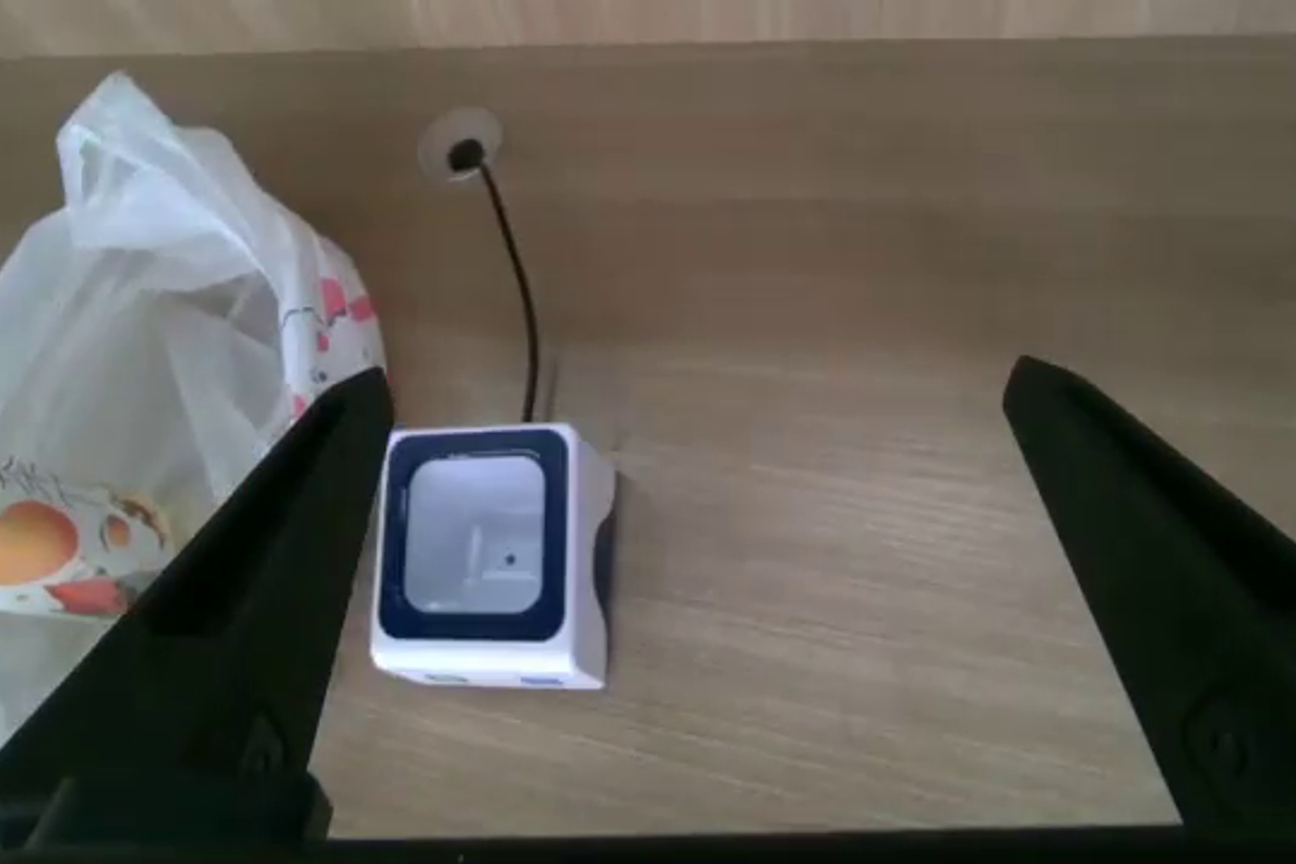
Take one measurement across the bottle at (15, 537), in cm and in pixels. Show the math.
Real span ≈ 6.5 cm
Opposite edges: (6, 607), (25, 462)
Span in the image = sqrt((25 - 6)^2 + (607 - 462)^2) = 146 px
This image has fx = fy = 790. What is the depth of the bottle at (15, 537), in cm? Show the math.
Depth = focal length * real span / span in the image = 790 * 6.5 / 146 = 35.2 cm
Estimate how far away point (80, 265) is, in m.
0.410
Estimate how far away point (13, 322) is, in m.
0.396
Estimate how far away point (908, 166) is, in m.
0.414
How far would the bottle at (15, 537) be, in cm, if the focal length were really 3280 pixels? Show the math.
Depth = focal length * real span / span in the image = 3280 * 6.5 / 146 = 146.0 cm
